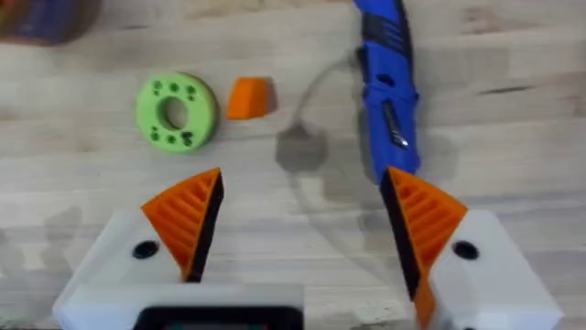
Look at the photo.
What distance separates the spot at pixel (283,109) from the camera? about 379 mm
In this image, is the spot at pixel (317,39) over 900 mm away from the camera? no
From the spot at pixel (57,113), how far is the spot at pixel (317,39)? about 327 mm
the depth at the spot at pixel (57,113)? about 409 mm
